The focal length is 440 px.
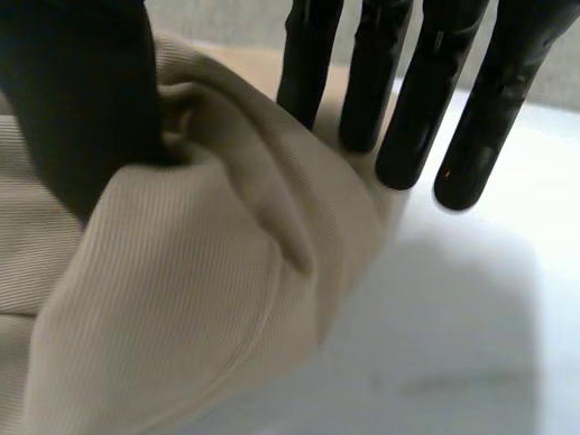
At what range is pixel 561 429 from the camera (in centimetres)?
10.7

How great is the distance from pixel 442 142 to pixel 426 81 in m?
0.200

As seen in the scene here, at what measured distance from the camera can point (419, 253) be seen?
6.92 inches

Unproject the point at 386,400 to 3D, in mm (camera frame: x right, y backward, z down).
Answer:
(25, -113, 47)

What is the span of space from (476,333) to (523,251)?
0.065 meters

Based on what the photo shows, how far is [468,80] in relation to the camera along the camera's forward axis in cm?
54.8

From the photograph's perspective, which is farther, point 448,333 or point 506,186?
point 506,186

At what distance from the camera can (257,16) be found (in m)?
0.673

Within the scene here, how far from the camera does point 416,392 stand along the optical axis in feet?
0.378

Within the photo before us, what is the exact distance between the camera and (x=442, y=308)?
0.146 m

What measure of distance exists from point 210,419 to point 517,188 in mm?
212

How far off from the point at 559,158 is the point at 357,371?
0.271 m

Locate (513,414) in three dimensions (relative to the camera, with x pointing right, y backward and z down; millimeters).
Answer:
(58, -111, 51)

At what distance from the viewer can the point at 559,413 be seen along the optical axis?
11.1 cm

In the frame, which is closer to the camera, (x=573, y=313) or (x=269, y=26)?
(x=573, y=313)

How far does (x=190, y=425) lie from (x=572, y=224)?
199mm

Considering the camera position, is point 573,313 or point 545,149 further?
point 545,149

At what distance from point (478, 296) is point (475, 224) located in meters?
0.057

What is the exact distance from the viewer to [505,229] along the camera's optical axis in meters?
0.199

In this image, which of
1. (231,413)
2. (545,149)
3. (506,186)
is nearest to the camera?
(231,413)

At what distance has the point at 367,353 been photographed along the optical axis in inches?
4.98

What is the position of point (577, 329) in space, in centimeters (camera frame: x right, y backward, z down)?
(9.5, -14.1, 3.7)

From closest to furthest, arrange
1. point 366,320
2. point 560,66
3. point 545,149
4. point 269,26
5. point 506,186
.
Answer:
point 366,320
point 506,186
point 545,149
point 560,66
point 269,26
